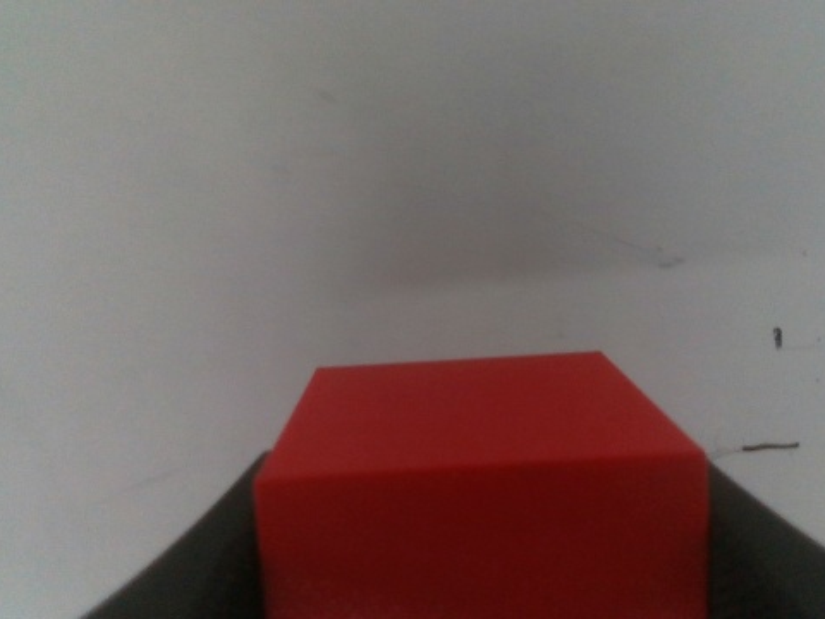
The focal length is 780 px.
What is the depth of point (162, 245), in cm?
17.3
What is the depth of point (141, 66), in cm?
16.8
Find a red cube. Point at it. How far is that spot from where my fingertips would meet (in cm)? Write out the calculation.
Where the fingertips would meet: at (490, 500), depth ≈ 11.9 cm
Red cube: at (482, 484), depth ≈ 9.3 cm
Ahead = object depth - fingertip depth = 9.3 - 11.9 = -2.6 cm
Right of the fingertips ≈ -0.2 cm
Down from the fingertips ≈ -0.8 cm
Straight-line distance = √(ahead² + right² + down²) = √((-2.6)² + (-0.2)² + (-0.8)²) = 2.7 cm
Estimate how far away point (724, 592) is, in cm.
8.9
